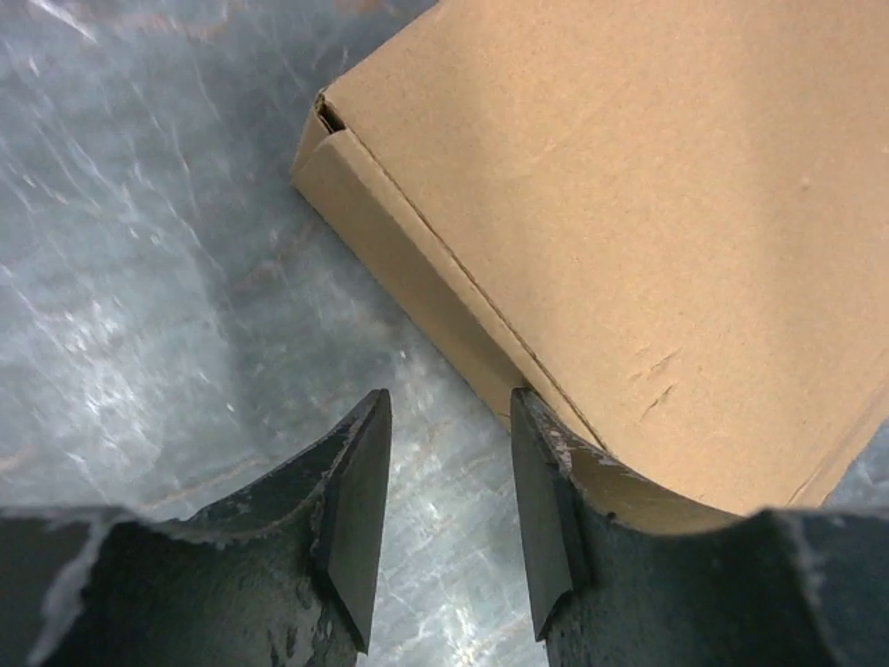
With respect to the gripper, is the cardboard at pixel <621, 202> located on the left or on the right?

right

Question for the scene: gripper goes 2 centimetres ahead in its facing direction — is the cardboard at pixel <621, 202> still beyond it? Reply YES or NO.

YES

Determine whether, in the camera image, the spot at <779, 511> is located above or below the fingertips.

below

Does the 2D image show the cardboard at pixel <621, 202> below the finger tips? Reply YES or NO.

NO

